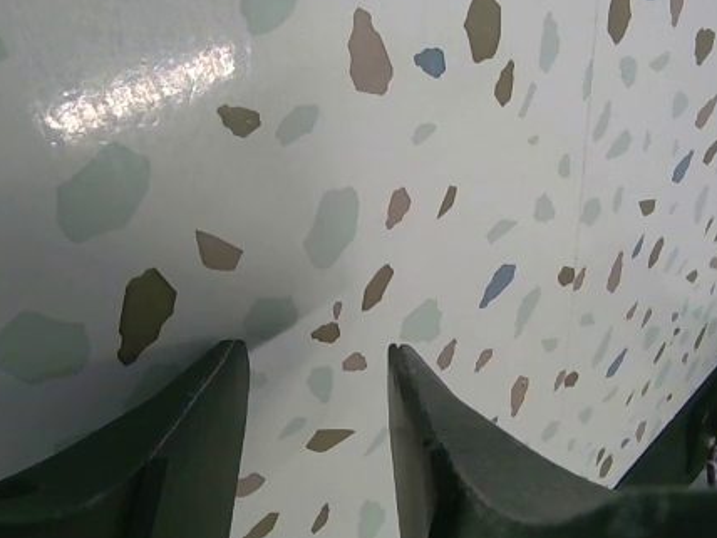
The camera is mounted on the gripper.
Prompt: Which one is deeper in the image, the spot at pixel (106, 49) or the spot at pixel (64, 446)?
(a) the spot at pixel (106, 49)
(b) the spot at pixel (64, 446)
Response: b

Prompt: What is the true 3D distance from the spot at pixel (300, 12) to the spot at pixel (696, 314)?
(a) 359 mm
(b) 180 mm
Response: a

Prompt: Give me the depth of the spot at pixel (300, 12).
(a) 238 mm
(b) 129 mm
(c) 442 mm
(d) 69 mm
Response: b

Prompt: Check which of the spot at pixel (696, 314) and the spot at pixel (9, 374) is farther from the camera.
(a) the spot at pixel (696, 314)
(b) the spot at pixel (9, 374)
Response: a

